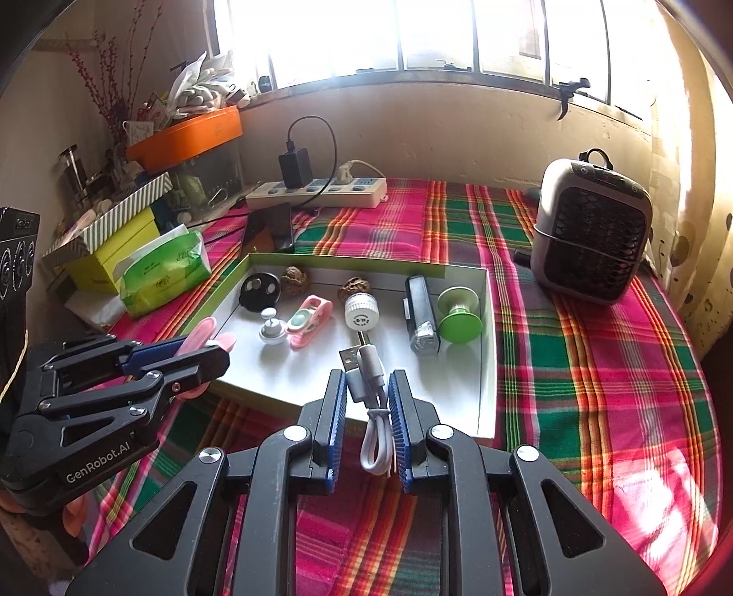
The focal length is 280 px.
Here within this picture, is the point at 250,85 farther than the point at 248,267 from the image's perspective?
Yes

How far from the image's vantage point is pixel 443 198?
1.390 ft

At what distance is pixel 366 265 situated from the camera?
9.98 inches

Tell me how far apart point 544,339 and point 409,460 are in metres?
0.196

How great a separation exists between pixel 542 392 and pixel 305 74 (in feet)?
2.182

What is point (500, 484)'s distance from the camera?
6.2 cm

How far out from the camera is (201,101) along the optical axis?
351 millimetres

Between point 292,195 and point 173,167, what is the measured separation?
0.278 m

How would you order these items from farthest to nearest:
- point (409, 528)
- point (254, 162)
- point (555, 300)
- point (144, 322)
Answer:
point (254, 162) > point (144, 322) > point (555, 300) > point (409, 528)

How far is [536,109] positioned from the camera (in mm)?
344

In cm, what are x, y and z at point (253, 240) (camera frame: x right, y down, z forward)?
(-15.3, -9.3, 35.9)

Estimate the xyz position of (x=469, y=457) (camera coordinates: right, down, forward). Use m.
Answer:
(0.029, 0.041, 0.066)

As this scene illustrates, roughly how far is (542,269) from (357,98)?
46.0cm

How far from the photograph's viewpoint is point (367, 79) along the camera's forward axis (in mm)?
406

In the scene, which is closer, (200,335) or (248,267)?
(200,335)

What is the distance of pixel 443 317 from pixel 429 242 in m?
0.133

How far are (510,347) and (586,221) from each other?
0.433ft

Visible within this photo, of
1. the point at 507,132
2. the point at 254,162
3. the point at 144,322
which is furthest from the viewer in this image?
the point at 254,162

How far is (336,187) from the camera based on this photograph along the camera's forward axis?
42.9cm

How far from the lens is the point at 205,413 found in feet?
0.620

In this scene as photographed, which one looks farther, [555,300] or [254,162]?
[254,162]

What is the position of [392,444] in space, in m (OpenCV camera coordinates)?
(0.012, 0.057, 0.108)

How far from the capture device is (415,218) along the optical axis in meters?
0.375
